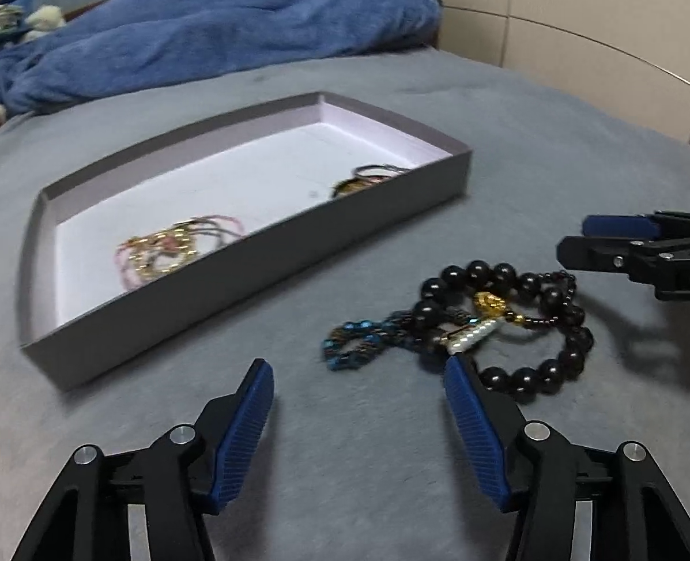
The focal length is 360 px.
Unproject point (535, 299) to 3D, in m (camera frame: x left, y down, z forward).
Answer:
(-0.102, 0.011, 0.171)

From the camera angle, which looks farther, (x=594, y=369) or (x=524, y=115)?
(x=524, y=115)

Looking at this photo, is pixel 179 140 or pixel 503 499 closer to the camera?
pixel 503 499

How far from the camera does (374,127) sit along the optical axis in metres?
0.302

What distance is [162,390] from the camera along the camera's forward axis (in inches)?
5.22

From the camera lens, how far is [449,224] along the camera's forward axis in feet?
0.728

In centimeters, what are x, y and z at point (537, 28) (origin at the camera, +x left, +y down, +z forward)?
(-76.1, -101.5, 100.0)

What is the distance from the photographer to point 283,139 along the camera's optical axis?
0.315 metres

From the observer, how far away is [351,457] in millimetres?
115

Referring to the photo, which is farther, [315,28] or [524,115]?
[315,28]

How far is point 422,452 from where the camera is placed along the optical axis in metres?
0.116

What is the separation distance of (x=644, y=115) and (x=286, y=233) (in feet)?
4.356

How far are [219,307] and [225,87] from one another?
1.722 feet

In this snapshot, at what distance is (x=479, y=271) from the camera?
0.164m

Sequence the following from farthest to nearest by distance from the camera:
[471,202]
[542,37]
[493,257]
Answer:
[542,37] → [471,202] → [493,257]

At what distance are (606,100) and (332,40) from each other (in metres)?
0.986

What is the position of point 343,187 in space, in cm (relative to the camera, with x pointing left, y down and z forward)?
(0.2, -6.6, 24.6)

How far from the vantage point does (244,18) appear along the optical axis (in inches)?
28.48

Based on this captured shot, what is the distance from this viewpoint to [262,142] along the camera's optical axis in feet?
1.024

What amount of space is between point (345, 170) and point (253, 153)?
0.089 meters

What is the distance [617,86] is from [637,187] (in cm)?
100.2

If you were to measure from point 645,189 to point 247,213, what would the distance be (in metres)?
0.420

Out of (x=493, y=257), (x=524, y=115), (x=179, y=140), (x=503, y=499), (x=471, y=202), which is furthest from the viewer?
(x=524, y=115)
